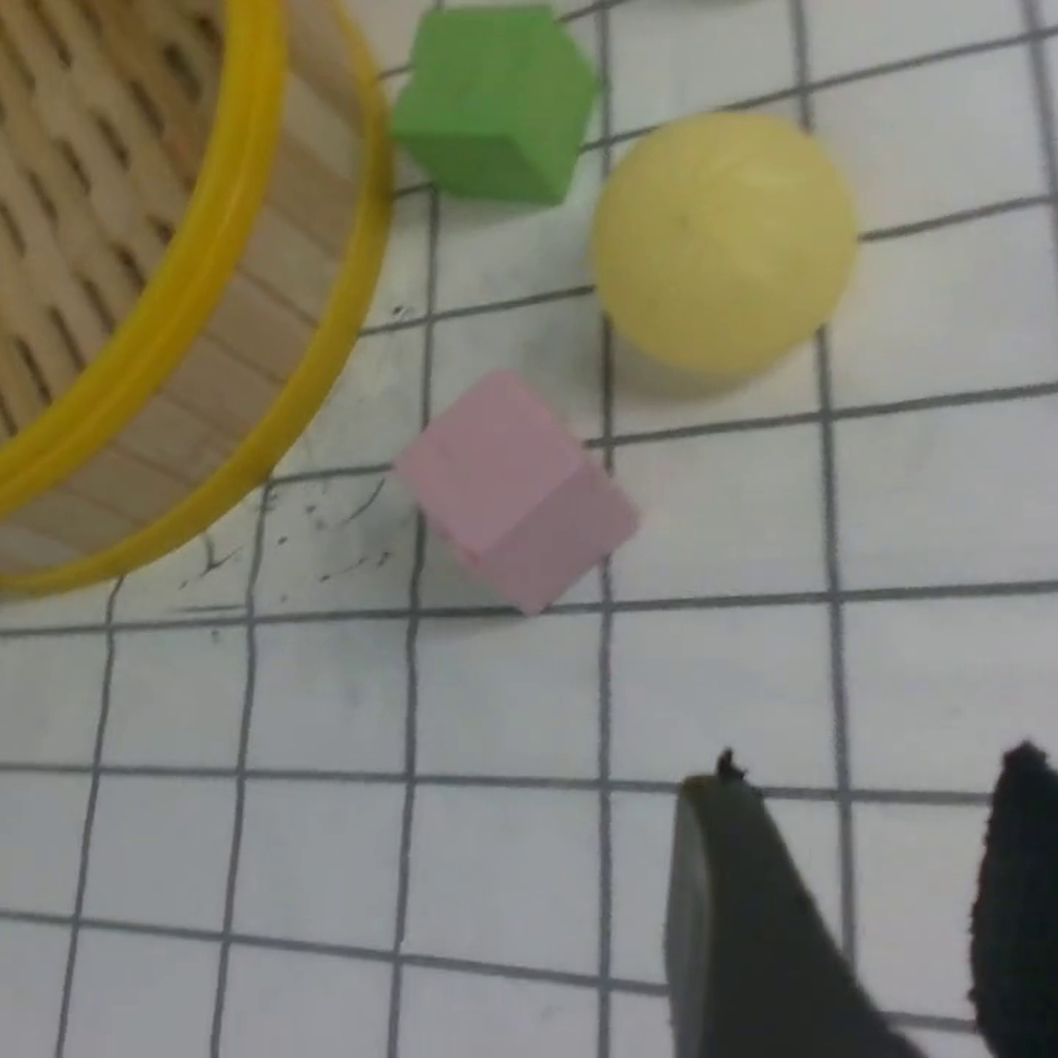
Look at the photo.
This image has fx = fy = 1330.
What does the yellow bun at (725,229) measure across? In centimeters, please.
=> 5.3cm.
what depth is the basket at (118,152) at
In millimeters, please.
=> 386mm.
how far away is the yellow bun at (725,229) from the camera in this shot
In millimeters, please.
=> 266mm.
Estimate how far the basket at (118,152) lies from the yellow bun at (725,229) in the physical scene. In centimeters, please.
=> 19.3cm.
